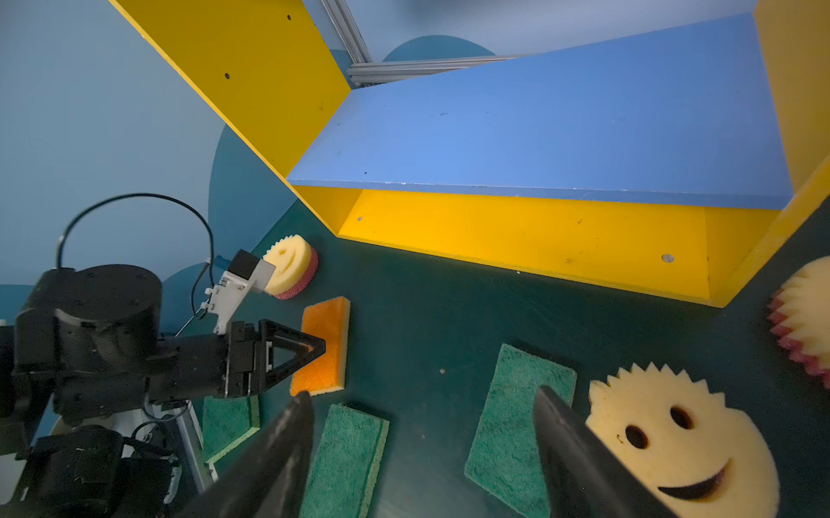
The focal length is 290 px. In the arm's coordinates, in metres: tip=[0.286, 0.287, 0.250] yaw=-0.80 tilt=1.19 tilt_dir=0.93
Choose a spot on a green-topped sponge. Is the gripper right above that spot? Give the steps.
Green-topped sponge: pixel (502, 466)
Spot straight below the gripper: (509, 458)
Gap right in the image ≈ -0.007 m
Gap up in the image ≈ -0.004 m
Image right, in the arm's axes = (cos(yaw), sin(yaw)) = (cos(-0.80), sin(-0.80)) = (0.697, -0.717)
Image up, in the arm's axes = (-sin(yaw), cos(yaw)) = (0.717, 0.697)
Move = gap right × image right + gap up × image up = -0.007 × (0.697, -0.717) + (-0.004) × (0.717, 0.697) = (-0.008, 0.002) m
Goal = tip + move = (0.286, 0.287) + (-0.008, 0.002) = (0.278, 0.289) m
Distance to move = √((-0.008)² + 0.002²) = 0.008 m
Lined up (within 0.02 m)? 0.008 < 0.02, so yes
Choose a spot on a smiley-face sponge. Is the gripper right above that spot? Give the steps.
Smiley-face sponge: pixel (690, 445)
Spot straight below the gripper: (509, 458)
Gap right in the image ≈ 0.126 m
Gap up in the image ≈ 0.002 m
Image right, in the arm's axes = (cos(yaw), sin(yaw)) = (cos(-0.80), sin(-0.80)) = (0.697, -0.717)
Image up, in the arm's axes = (-sin(yaw), cos(yaw)) = (0.717, 0.697)
Move = gap right × image right + gap up × image up = 0.126 × (0.697, -0.717) + 0.002 × (0.717, 0.697) = (0.089, -0.089) m
Goal = tip + move = (0.286, 0.287) + (0.089, -0.089) = (0.375, 0.198) m
Distance to move = √(0.089² + (-0.089)²) = 0.126 m
Lined up (within 0.02 m)? 0.126 ≥ 0.02, so no
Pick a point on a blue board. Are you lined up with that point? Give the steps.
Blue board: pixel (638, 119)
Spot straight below the gripper: (509, 458)
Gap right in the image ≈ 0.163 m
Gap up in the image ≈ 0.198 m
Image right, in the arm's axes = (cos(yaw), sin(yaw)) = (cos(-0.80), sin(-0.80)) = (0.697, -0.717)
Image up, in the arm's axes = (-sin(yaw), cos(yaw)) = (0.717, 0.697)
Move = gap right × image right + gap up × image up = 0.163 × (0.697, -0.717) + 0.198 × (0.717, 0.697) = (0.256, 0.021) m
Goal = tip + move = (0.286, 0.287) + (0.256, 0.021) = (0.542, 0.308) m
Distance to move = √(0.256² + 0.021²) = 0.257 m
Lined up (within 0.02 m)? 0.257 ≥ 0.02, so no
